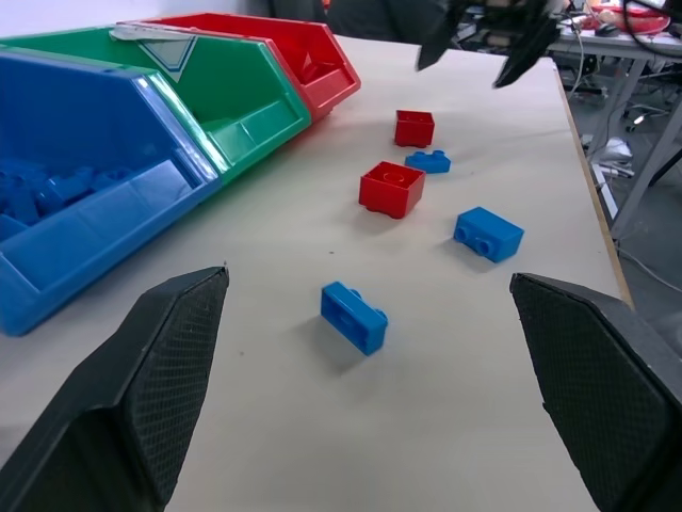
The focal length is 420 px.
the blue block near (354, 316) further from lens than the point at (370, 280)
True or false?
False.

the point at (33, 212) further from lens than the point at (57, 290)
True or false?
True.

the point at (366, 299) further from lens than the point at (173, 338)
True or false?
True.

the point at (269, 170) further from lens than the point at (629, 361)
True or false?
True.

